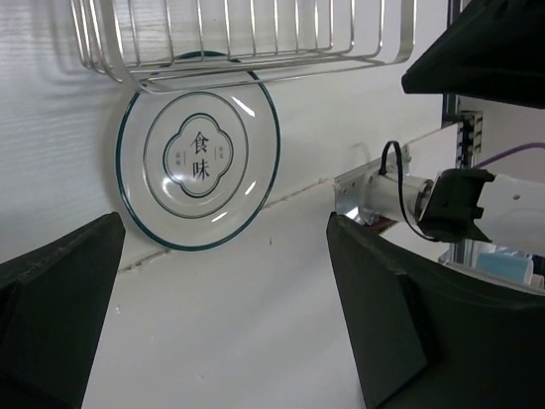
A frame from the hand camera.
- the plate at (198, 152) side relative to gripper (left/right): left
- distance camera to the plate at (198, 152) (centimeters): 35.8
